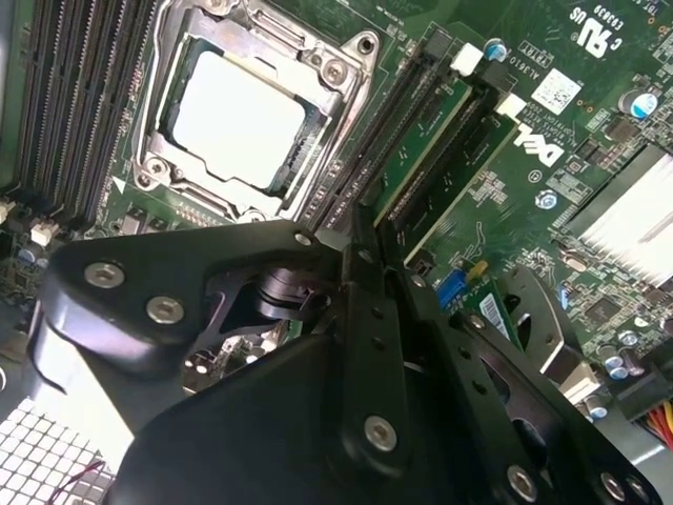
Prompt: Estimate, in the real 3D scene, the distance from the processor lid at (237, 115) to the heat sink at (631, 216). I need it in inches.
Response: Roughly 6 in in a straight line.

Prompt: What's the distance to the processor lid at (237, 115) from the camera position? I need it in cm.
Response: Roughly 16 cm from the viewpoint.

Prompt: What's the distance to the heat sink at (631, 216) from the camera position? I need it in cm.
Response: About 15 cm from the camera.

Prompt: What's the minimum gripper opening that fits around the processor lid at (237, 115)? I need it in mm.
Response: Probably around 44 mm.

